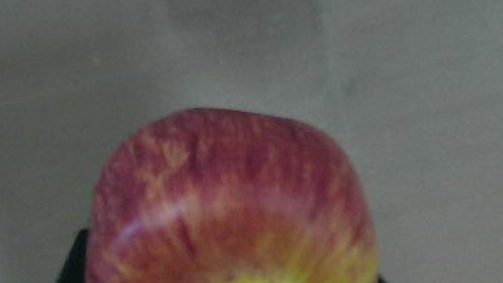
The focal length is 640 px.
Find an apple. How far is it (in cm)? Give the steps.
Location: (233, 249)
Edges: (88, 248), (375, 248)
Span in pixels = 375 − 88 = 287 px
Physical span ≈ 5.4 cm
Distance from the camera = focal length × physical span ÷ span in pixels = 640 × 5.4 ÷ 287 = 12.0 cm
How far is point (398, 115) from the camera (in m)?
0.27
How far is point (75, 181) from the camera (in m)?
0.27
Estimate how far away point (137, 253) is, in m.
0.11
